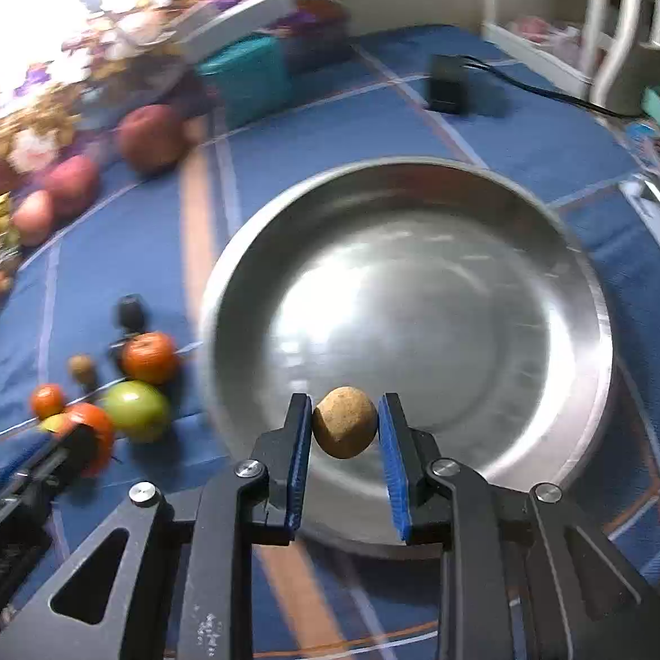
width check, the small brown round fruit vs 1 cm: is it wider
yes
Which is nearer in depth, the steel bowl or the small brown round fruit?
the small brown round fruit
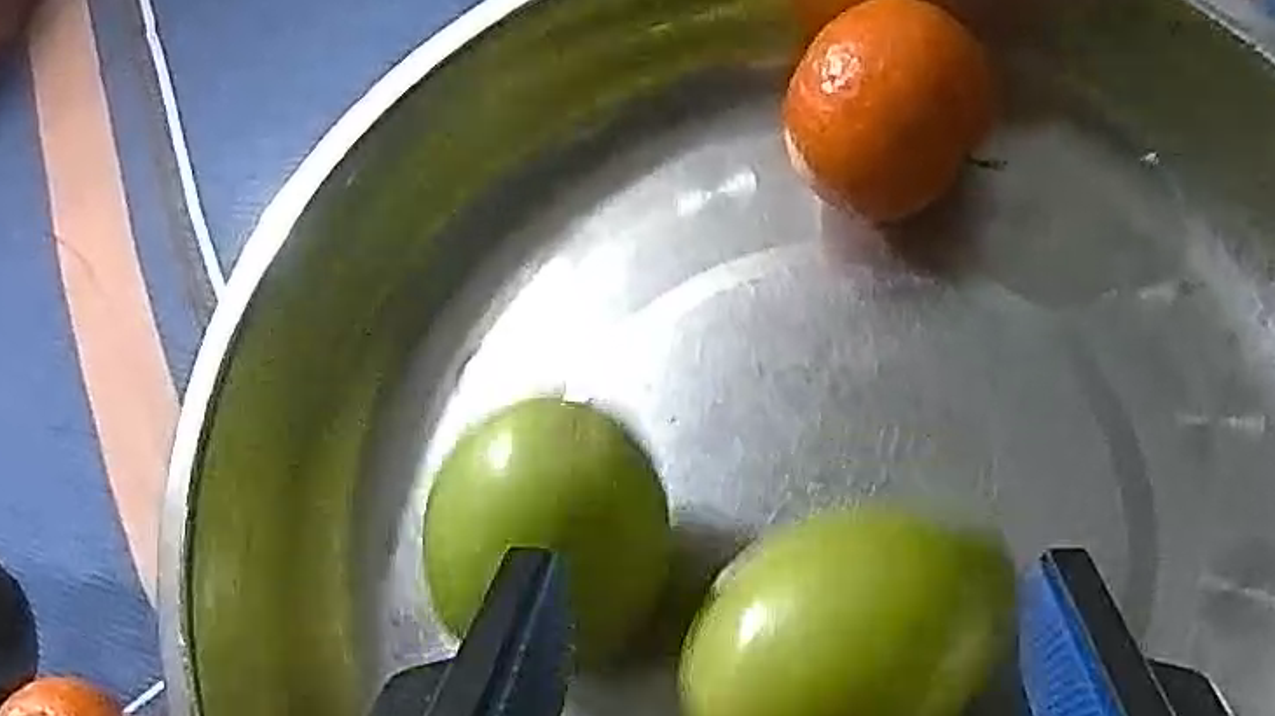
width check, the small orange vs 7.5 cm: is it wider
no
